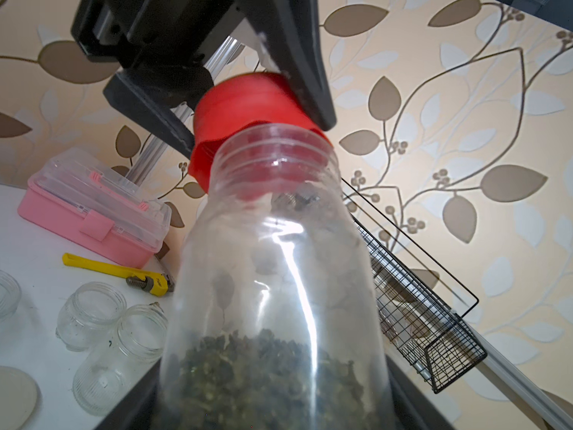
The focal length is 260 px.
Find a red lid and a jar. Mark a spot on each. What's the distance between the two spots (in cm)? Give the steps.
Red lid: at (251, 99), depth ≈ 12.1 cm
Jar: at (95, 305), depth ≈ 41.3 cm
Difference across the image ≈ 32.5 cm
Depth difference = 41.3 − 12.1 = 29.2 cm
Straight-line distance = √(difference across the image² + depth difference²) = √(32.5² + 29.2²) = 43.7 cm
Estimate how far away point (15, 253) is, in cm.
45.5
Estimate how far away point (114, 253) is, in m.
0.596
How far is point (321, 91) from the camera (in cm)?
12.3
